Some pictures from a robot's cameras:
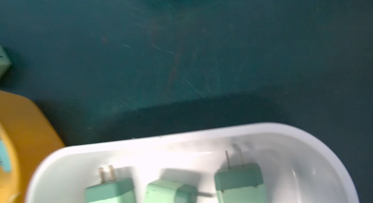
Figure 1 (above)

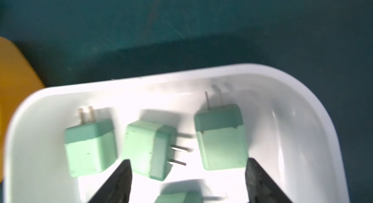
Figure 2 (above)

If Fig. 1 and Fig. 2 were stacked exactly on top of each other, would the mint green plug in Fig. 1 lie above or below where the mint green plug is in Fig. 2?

Below.

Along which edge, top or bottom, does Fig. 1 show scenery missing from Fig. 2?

Top.

